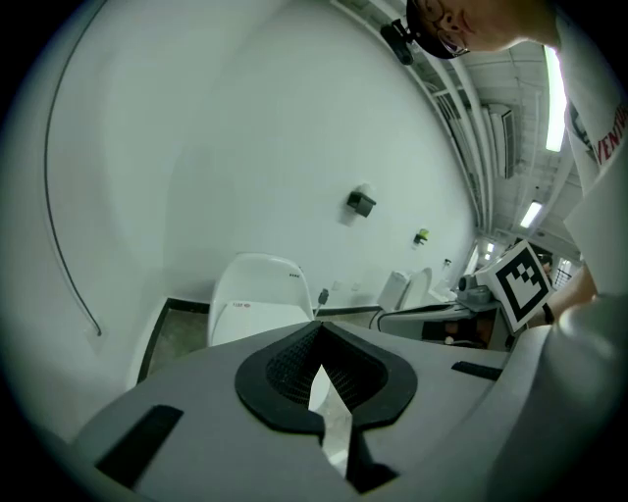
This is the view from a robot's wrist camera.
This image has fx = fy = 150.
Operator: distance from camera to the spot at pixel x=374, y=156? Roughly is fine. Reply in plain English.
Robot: The spot at pixel x=374, y=156 is at a depth of 0.94 metres.
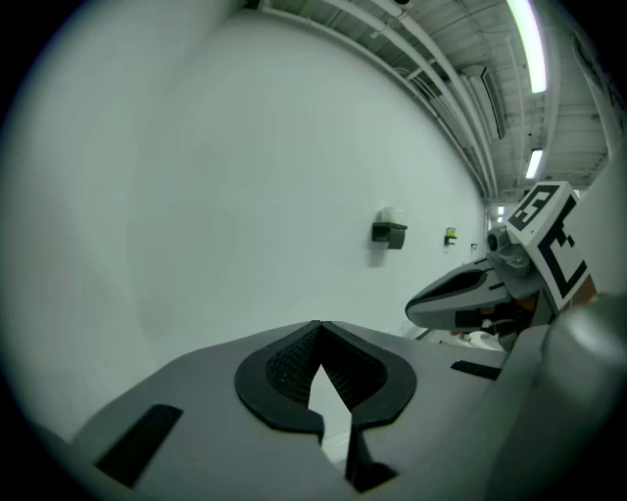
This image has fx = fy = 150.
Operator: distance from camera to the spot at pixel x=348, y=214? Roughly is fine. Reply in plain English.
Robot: The spot at pixel x=348, y=214 is at a depth of 0.66 metres.
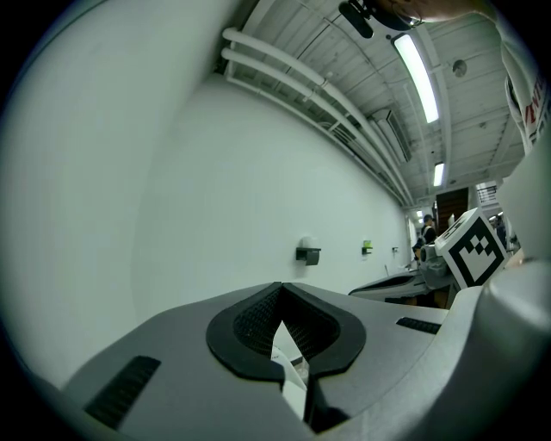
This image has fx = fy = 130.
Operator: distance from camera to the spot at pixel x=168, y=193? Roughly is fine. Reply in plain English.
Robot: The spot at pixel x=168, y=193 is at a depth of 0.57 metres.
